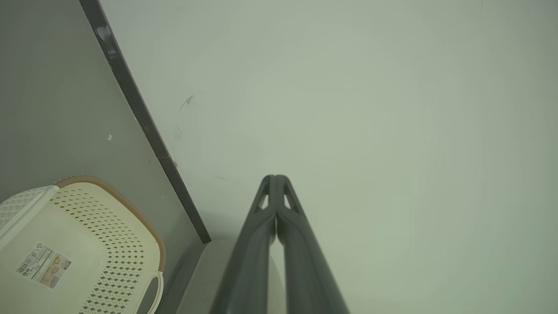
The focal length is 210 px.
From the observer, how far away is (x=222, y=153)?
24.75 inches

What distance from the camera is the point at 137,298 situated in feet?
1.314

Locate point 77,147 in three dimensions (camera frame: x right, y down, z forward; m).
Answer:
(-0.426, -0.009, 0.429)

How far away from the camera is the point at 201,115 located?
0.573 meters

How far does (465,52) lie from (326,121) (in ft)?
1.034

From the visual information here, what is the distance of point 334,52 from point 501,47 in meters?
0.332

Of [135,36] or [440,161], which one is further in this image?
[440,161]

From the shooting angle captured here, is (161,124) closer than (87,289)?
No

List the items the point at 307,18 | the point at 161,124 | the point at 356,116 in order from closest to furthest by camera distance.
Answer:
the point at 307,18
the point at 356,116
the point at 161,124

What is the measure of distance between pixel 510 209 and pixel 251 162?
78.5 centimetres

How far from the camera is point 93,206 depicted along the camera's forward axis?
14.85 inches

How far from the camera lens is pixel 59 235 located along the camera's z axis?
37.1 centimetres

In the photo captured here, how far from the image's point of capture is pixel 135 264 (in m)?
0.444

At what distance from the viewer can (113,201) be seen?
0.368m

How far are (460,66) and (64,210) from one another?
0.832 meters

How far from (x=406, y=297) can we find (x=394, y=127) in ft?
2.749

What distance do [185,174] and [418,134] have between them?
26.80 inches

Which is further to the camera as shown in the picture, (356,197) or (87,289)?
(356,197)

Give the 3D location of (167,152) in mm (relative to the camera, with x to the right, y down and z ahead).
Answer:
(-344, 5, 649)

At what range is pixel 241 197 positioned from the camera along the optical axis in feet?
2.337

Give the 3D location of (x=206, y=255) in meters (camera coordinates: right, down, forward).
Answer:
(-0.226, 0.325, 0.654)

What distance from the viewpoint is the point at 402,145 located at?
0.542 m

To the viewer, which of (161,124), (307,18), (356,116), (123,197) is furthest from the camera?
(161,124)
